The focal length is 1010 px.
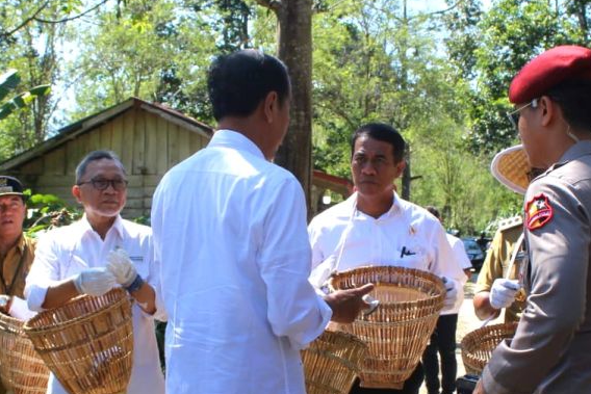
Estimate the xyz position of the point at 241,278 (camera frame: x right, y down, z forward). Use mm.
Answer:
(-167, 255, 3159)

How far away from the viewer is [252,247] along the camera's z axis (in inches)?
124

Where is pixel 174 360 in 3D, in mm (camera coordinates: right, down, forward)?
(-395, 534, 3286)

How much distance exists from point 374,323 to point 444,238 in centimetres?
107

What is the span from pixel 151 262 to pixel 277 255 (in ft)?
5.14

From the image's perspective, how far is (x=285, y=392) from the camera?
318 cm

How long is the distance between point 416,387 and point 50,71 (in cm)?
3577

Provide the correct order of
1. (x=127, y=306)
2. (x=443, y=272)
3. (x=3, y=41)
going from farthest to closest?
1. (x=3, y=41)
2. (x=443, y=272)
3. (x=127, y=306)

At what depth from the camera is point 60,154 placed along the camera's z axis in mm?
18646

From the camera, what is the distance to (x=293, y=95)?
7736mm

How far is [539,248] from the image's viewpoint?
284 cm

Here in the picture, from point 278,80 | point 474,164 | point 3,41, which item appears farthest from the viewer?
point 474,164

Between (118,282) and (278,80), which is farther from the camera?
(118,282)

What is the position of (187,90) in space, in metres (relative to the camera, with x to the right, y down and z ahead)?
(-4.03, -3.97, 38.32)

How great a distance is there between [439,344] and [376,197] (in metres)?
5.27

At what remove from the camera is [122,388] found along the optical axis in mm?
4194

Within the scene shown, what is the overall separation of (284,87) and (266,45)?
97.6 ft

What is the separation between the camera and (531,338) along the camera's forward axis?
9.14 feet

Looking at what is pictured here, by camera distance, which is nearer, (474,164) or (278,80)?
(278,80)

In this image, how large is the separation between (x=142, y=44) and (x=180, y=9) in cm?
196

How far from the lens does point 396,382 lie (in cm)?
418

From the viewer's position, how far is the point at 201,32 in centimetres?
3778

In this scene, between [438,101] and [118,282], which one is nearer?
[118,282]
